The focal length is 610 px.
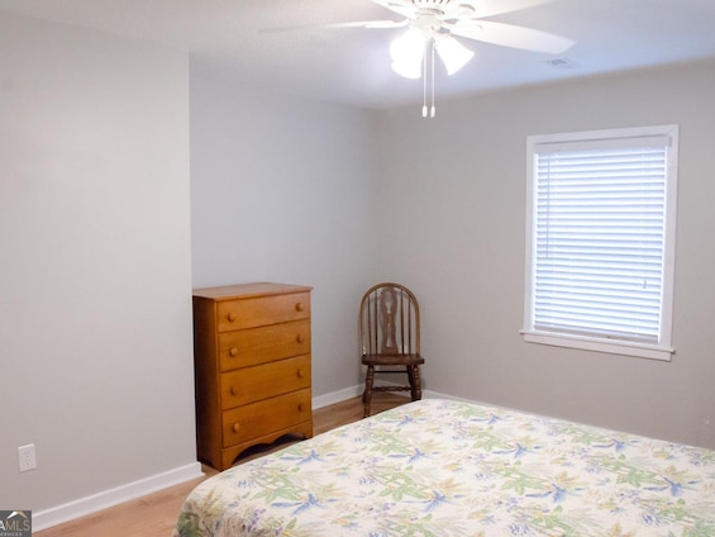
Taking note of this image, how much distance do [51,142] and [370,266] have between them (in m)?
2.76

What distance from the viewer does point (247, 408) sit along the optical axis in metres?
3.55

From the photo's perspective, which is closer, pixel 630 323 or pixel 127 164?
pixel 127 164

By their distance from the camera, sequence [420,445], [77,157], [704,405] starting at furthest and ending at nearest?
[704,405] → [77,157] → [420,445]

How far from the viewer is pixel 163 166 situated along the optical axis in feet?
10.4

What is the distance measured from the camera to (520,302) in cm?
425

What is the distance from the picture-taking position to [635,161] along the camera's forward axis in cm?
372

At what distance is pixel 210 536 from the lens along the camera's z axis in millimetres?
1930

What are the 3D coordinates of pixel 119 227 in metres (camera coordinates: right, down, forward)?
(-1.16, -0.20, 2.99)

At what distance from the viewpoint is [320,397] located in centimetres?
468

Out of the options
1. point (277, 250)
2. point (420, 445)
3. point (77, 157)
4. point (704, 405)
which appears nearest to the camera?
point (420, 445)

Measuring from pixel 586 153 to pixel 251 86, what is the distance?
221 centimetres

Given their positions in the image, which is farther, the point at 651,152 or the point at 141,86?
the point at 651,152

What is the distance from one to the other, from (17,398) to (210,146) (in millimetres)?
1852

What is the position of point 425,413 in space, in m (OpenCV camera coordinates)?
(0.31, 0.65, 2.78)

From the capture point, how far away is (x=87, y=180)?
2.87m

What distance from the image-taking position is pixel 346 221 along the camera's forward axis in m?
4.78

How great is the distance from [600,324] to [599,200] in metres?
0.79

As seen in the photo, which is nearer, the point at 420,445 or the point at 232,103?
the point at 420,445

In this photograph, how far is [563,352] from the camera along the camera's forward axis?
4087 mm

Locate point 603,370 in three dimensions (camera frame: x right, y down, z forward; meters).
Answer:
(1.56, 0.65, 3.92)

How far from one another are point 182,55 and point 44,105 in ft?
2.55

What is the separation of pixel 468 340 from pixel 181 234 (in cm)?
229
